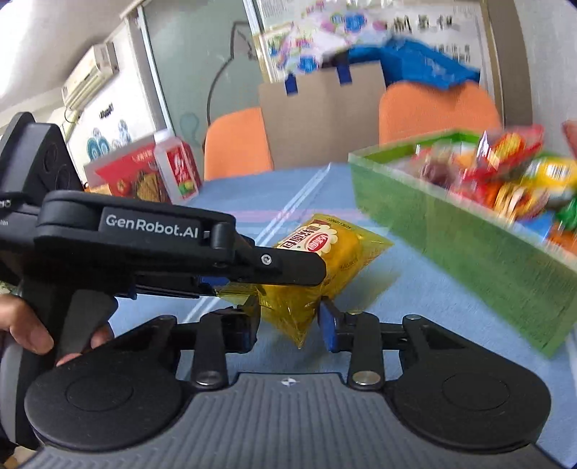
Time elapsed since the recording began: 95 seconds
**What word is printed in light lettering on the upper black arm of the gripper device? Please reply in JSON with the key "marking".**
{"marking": "ROBOTIQ"}

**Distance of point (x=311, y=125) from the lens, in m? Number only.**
0.804

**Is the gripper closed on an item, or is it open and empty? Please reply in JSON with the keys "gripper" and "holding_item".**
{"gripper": "closed", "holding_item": true}

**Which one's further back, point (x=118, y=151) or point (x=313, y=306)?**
point (x=118, y=151)

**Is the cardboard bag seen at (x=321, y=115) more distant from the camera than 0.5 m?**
yes

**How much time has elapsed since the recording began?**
95 seconds

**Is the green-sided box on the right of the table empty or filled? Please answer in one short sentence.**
The green-sided box is filled with colourful packages.

